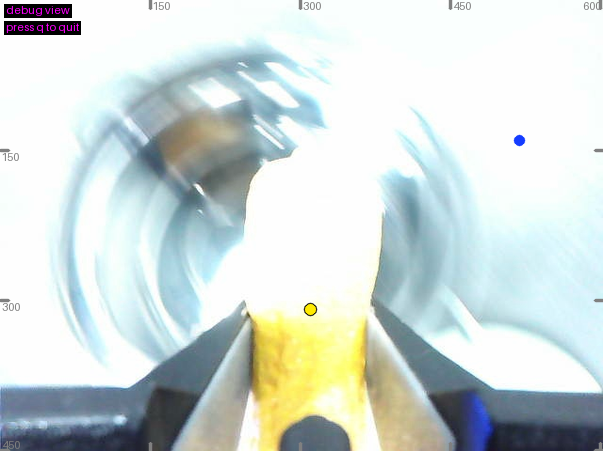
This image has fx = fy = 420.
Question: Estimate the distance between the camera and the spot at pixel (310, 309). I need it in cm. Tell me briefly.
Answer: Close to 10.9cm.

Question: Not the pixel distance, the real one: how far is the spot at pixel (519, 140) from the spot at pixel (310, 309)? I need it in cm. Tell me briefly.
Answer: Approximately 35.0cm.

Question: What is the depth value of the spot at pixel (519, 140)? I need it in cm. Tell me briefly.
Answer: About 38.7cm.

